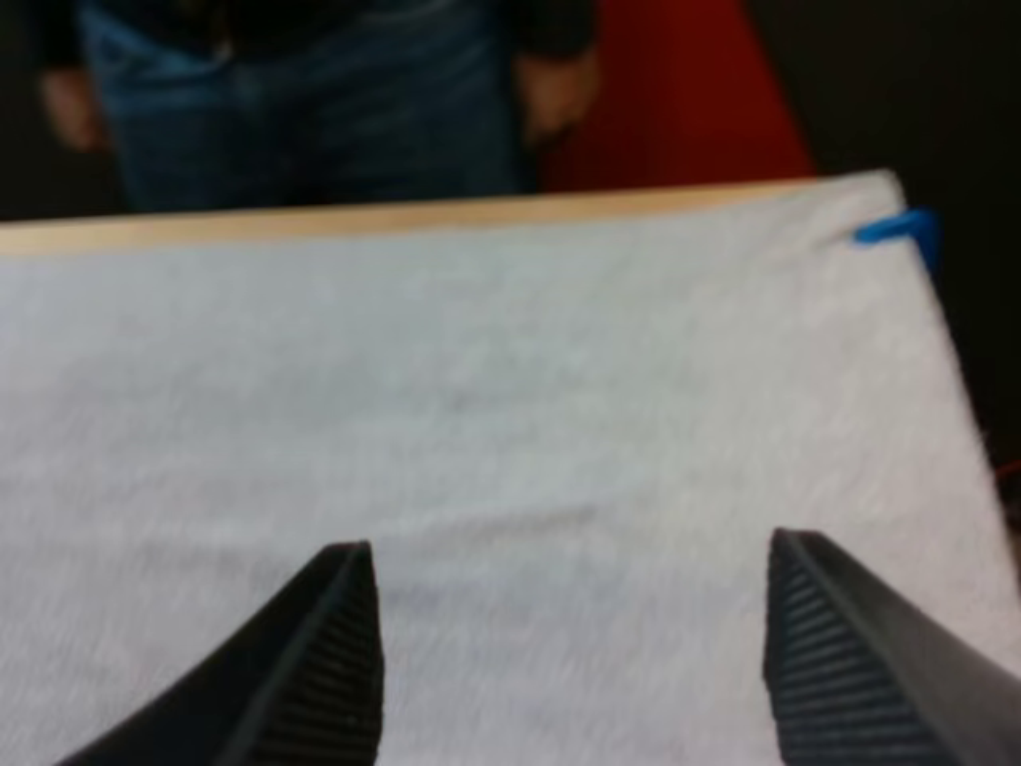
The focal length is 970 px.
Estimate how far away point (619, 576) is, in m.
0.51
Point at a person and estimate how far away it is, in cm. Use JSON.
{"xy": [305, 94], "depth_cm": 81.1}
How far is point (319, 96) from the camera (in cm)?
81.2
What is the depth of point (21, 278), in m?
0.78
